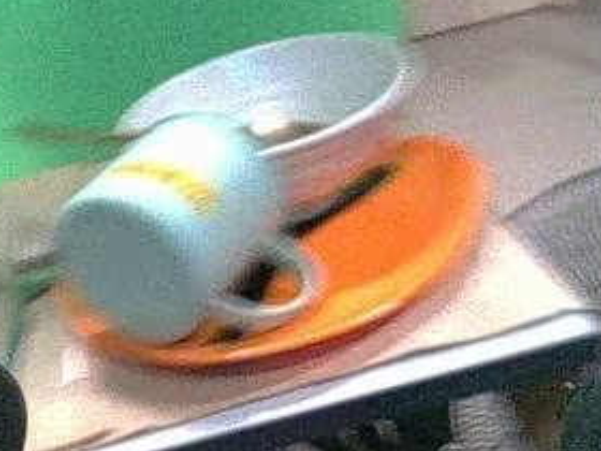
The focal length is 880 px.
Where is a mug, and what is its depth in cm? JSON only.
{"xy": [181, 213], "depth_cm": 34.2}
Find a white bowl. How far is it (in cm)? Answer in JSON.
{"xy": [348, 84], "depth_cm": 49.2}
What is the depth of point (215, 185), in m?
0.36
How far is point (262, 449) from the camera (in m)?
0.34
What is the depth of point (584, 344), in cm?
34.1
